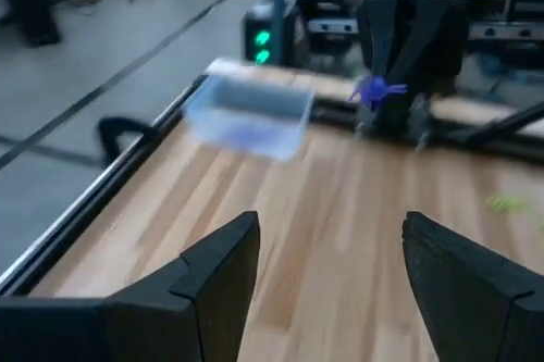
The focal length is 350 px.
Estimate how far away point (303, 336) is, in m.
0.356
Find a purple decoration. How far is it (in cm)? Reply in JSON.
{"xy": [373, 89], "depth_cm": 22.1}
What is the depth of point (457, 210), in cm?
50.6
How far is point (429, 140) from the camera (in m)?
0.611
